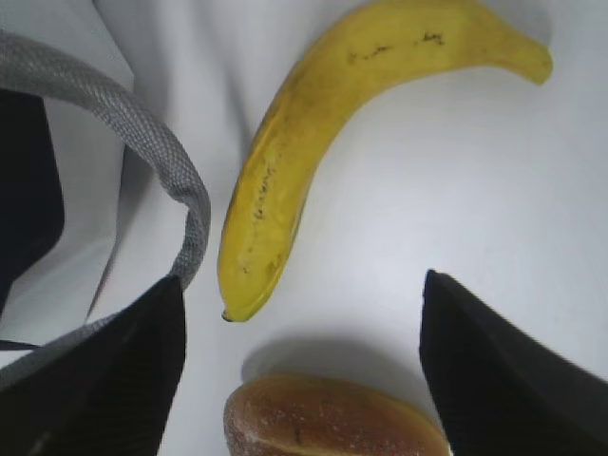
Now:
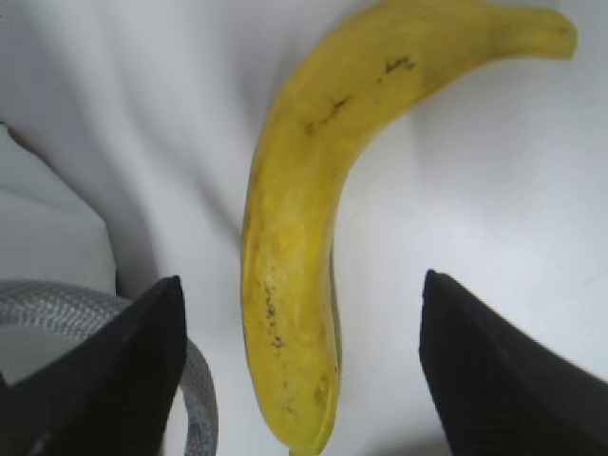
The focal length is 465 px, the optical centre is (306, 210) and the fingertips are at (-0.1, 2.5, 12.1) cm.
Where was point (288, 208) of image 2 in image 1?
[310, 113]
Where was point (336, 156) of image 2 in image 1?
[362, 88]
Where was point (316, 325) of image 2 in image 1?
[292, 212]
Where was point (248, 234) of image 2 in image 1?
[271, 121]
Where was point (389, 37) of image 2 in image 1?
[434, 14]
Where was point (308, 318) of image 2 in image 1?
[288, 204]
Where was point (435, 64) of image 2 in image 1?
[457, 49]
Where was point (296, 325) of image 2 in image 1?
[278, 206]
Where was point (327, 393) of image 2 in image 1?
[276, 269]
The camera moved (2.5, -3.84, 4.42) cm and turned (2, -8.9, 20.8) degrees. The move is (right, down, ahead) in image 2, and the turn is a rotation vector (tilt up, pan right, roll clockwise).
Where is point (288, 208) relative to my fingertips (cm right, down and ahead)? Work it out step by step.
Match in image 1: (310, 113)
Lens distortion: small
Corrected for the turn = (310, 113) rotated by (-2, 8.9, -20.8) degrees = (349, 121)
Disparity in y = 121 − 208 = -87 px
Pixels from centre = 121 − 210 = -89 px
Depth = (focal length × move down − pixels from centre × move ahead) ÷ disparity = (465 × (-3.84) − (-89) × 4.42) ÷ (-87) = (-1785.6 − (-393.38)) ÷ (-87) = -1392.22 ÷ (-87) = 16.0 cm
Right of the camera = (x − centre x) × depth ÷ focal length = (288 − 306) × 16.0 ÷ 465 = -0.6 cm
Down from the camera = (y − centre y) × depth ÷ focal length = (208 − 210) × 16.0 ÷ 465 = -0.1 cm
Offset = (right, down, depth) − fingertips = (-0.6, -0.1, 16.0) − (-0.1, 2.5, 12.1) = (-0.5, -2.6, 3.9) cm
If I closed now, would that point be between the fingertips? no
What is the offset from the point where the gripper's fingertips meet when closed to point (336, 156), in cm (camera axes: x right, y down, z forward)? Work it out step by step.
Match in image 1: (362, 88)
Lens distortion: small
Corrected for the turn = (362, 88) rotated by (-2, 8.9, -20.8) degrees = (389, 77)
Disparity in y = 77 − 156 = -79 px
Pixels from centre = 77 − 210 = -133 px
Depth = (focal length × move down − pixels from centre × move ahead) ÷ disparity = (465 × (-3.84) − (-133) × 4.42) ÷ (-79) = (-1785.6 − (-587.86)) ÷ (-79) = -1197.74 ÷ (-79) = 15.2 cm
Right of the camera = (x − centre x) × depth ÷ focal length = (336 − 306) × 15.2 ÷ 465 = 1.0 cm
Down from the camera = (y − centre y) × depth ÷ focal length = (156 − 210) × 15.2 ÷ 465 = -1.8 cm
Offset = (right, down, depth) − fingertips = (1.0, -1.8, 15.2) − (-0.1, 2.5, 12.1) = (1.1, -4.3, 3.1) cm
If I closed now, would that point be between the fingertips? no
